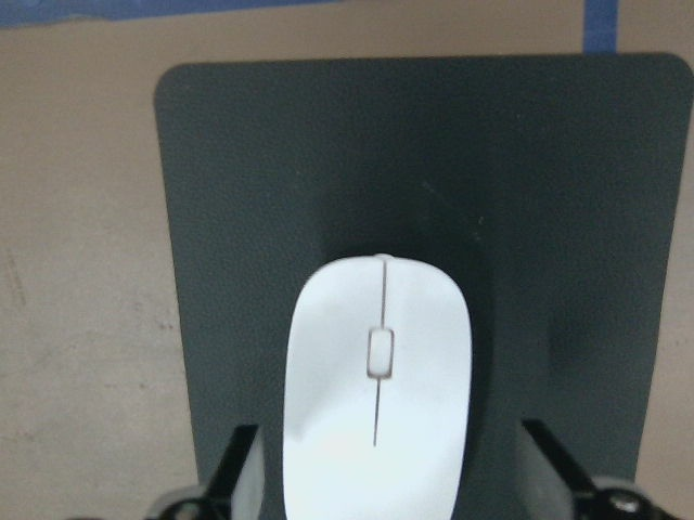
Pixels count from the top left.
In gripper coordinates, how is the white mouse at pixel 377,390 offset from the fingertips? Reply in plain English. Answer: To land the fingertips on the white mouse at pixel 377,390, translate the gripper 0.3 cm to the left, 1.7 cm up and 0.1 cm back.
